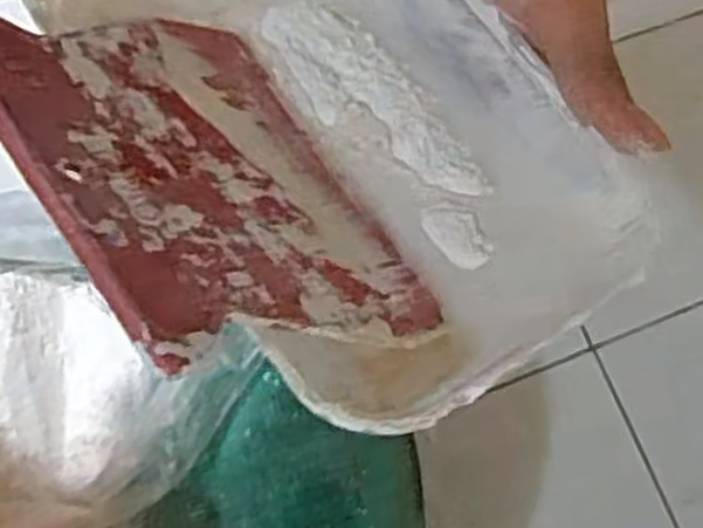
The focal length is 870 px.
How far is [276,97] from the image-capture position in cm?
28.3

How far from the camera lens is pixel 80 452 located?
1.776 ft

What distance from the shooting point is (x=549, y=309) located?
26.0 centimetres

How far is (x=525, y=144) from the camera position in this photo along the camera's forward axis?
267mm

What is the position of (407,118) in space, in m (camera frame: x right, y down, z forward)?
(0.019, -0.046, 0.275)

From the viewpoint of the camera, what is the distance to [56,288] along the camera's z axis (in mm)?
571

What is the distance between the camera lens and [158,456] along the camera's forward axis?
0.495 metres

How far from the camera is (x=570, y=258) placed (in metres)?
0.257

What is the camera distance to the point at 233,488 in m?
0.516

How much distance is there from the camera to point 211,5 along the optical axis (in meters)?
0.295
